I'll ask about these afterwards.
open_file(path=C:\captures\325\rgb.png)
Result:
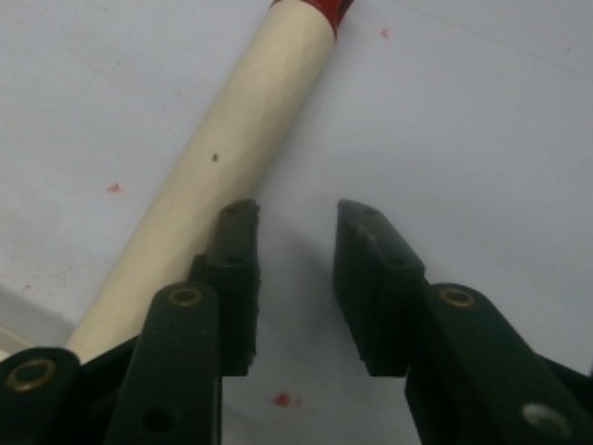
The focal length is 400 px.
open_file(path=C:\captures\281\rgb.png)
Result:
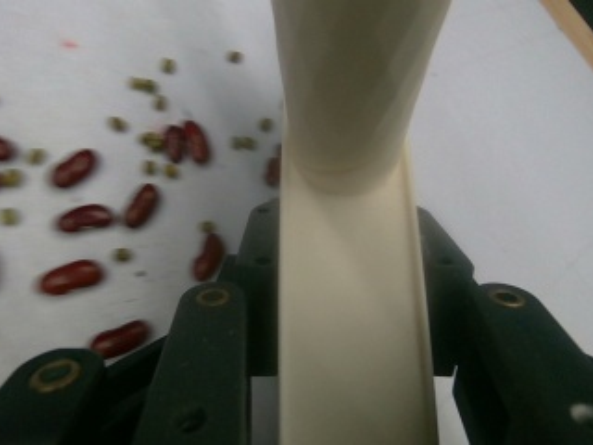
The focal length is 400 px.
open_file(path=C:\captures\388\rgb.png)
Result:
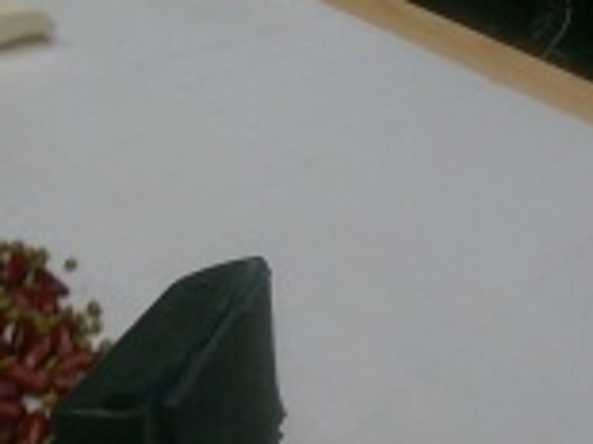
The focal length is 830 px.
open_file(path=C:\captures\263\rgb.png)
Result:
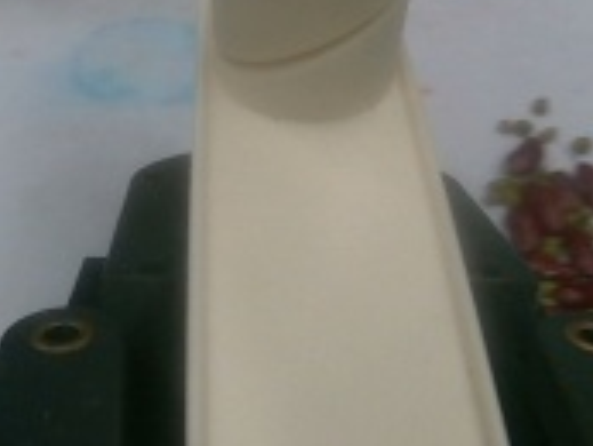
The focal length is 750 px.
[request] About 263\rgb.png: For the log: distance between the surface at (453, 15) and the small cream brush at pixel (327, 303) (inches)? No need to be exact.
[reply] Roughly 8 inches in a straight line.
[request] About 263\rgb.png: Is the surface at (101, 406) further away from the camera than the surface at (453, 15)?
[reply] Nope.
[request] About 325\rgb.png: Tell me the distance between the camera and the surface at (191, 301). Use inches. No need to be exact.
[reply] Looks like 3 inches.
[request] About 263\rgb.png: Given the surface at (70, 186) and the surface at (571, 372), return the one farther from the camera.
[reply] Probably the surface at (70, 186).
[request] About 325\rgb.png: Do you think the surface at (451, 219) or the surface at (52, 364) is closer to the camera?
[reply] The surface at (52, 364) is closer.
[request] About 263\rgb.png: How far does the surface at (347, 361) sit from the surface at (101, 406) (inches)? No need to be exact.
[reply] Roughly 1 inch in a straight line.
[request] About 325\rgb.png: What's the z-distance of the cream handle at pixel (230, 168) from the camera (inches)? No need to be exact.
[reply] 4 inches, roughly.
